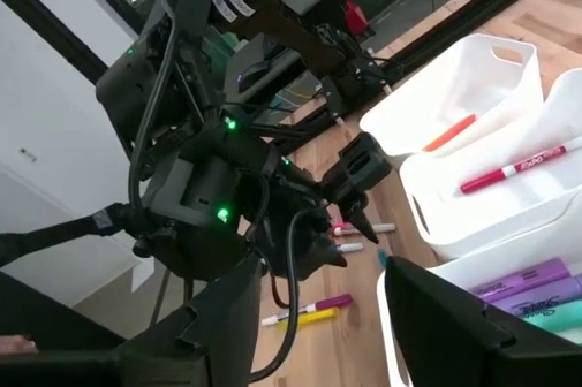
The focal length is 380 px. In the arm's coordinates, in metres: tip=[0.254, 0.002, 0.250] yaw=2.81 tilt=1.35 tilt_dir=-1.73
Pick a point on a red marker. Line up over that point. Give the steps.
Red marker: at (527, 162)
Spot straight below the gripper: below the image
Error right in the image ≈ 0.117 m
Error up in the image ≈ 0.272 m
Image right, in the arm's axes = (cos(yaw), sin(yaw)) = (cos(2.81), sin(2.81)) = (-0.946, 0.326)
Image up, in the arm's axes = (-sin(yaw), cos(yaw)) = (-0.326, -0.946)
Move = error right · image right + error up · image up = 0.117 · (-0.946, 0.326) + 0.272 · (-0.326, -0.946) = (-0.199, -0.219) m
Target = tip + move = (0.254, 0.002) + (-0.199, -0.219) = (0.055, -0.217) m
Length of the move = √((-0.199)² + (-0.219)²) = 0.296 m
Lined up before moving (within 0.02 m)? 0.296 ≥ 0.02, so no
